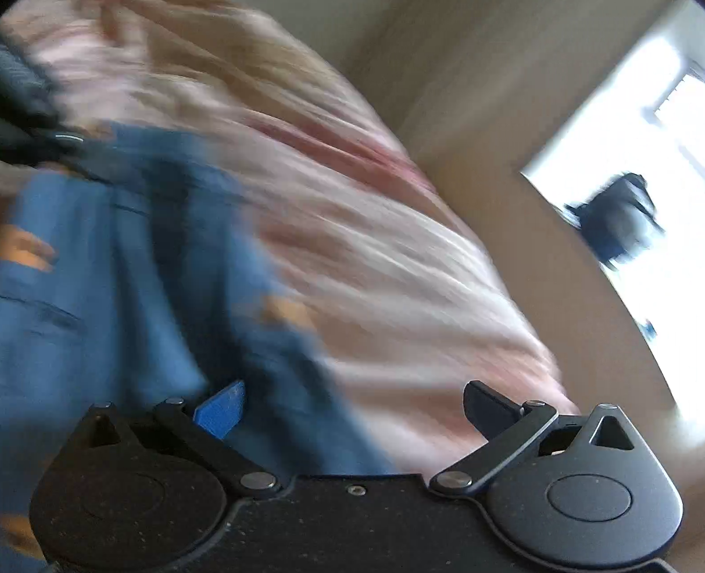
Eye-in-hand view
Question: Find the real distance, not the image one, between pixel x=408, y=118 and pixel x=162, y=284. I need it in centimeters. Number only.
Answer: 197.0

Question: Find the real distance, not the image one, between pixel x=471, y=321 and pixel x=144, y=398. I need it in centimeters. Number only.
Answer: 20.6

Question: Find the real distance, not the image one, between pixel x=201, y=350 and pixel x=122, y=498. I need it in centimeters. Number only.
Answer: 9.9

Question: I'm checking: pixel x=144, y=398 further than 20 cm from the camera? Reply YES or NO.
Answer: NO.

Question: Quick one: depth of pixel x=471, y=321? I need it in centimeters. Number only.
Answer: 22.7

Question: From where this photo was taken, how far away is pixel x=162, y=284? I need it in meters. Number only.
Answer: 0.142

